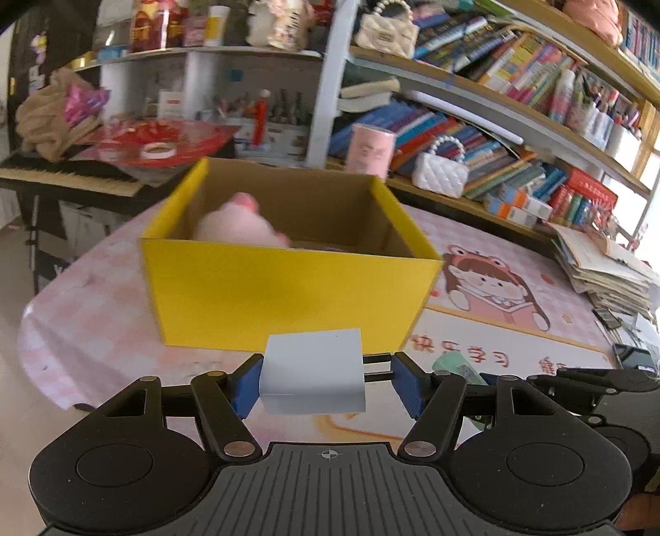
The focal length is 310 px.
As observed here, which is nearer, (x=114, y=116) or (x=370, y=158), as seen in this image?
(x=370, y=158)

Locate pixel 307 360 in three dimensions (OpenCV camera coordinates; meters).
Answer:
(-0.011, 0.035, 0.139)

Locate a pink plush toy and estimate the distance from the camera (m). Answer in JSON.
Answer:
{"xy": [239, 224], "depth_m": 0.239}

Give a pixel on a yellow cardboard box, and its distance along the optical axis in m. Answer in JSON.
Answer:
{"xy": [280, 297], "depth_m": 0.240}

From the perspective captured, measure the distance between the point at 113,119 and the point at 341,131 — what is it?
770 mm

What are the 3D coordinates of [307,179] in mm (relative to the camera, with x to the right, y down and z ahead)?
(-32, -139, 392)

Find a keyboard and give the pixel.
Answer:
[66, 177]

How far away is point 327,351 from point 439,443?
0.281 feet

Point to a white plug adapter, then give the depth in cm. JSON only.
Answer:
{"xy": [313, 363], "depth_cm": 13.7}

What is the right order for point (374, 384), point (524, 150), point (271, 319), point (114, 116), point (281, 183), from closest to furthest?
1. point (271, 319)
2. point (374, 384)
3. point (281, 183)
4. point (524, 150)
5. point (114, 116)

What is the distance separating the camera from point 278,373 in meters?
0.14

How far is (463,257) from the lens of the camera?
529 millimetres

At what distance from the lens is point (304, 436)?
225 mm

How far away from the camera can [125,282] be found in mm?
309

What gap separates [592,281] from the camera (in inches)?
19.51

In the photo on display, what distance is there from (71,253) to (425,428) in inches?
61.03

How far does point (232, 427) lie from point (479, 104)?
2.854 feet

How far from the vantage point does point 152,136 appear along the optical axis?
592 millimetres

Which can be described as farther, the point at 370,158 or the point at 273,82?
the point at 273,82

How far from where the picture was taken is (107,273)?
12.36 inches

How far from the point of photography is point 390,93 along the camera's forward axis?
59.9cm
